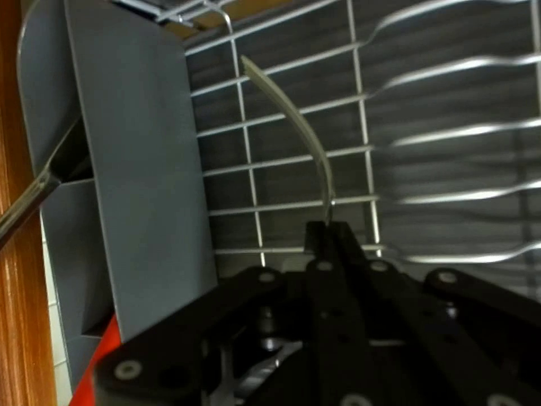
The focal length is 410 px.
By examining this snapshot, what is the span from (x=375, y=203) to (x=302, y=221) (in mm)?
54

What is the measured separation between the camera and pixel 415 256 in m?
0.275

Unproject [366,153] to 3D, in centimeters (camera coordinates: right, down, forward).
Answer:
(6.3, -3.3, 27.7)

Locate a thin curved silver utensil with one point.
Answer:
(304, 127)

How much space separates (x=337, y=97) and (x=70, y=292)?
0.708 ft

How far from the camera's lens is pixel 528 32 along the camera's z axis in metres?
0.231

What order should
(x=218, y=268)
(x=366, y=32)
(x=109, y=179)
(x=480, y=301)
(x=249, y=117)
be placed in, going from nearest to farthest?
(x=480, y=301)
(x=109, y=179)
(x=366, y=32)
(x=249, y=117)
(x=218, y=268)

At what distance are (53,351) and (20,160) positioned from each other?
150 mm

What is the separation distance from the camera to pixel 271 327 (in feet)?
0.400

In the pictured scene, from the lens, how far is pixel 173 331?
3.76 inches

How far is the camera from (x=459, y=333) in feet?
0.303

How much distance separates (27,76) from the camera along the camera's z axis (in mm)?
242

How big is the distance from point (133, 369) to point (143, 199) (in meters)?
0.182

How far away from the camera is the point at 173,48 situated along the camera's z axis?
288mm

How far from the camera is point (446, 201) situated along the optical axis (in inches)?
10.28

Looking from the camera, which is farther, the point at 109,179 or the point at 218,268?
the point at 218,268

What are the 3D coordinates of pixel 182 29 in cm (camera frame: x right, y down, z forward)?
(-6.4, -12.6, 29.8)

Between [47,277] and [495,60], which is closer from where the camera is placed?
[495,60]
